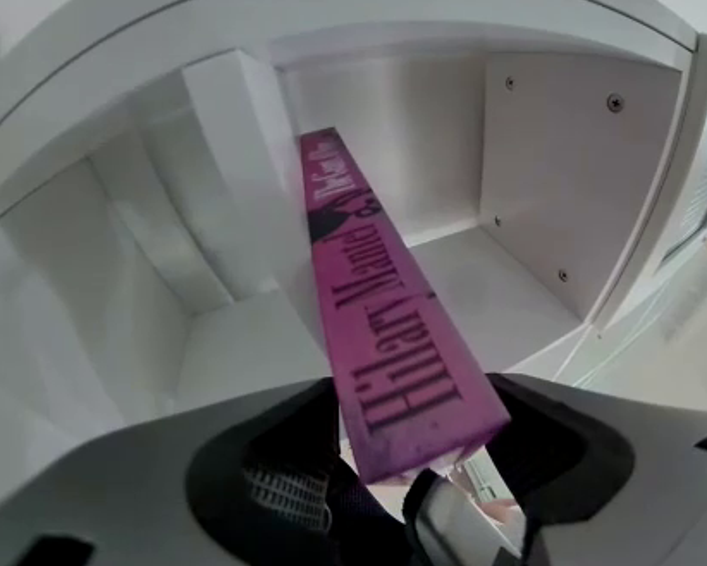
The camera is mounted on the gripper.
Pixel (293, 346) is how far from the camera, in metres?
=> 0.302m
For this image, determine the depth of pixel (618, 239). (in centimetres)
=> 14.1cm
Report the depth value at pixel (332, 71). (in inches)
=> 8.6in
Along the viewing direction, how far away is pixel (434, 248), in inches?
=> 14.0in
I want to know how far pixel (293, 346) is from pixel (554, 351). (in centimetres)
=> 34.7cm
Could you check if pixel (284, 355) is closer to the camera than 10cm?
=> No
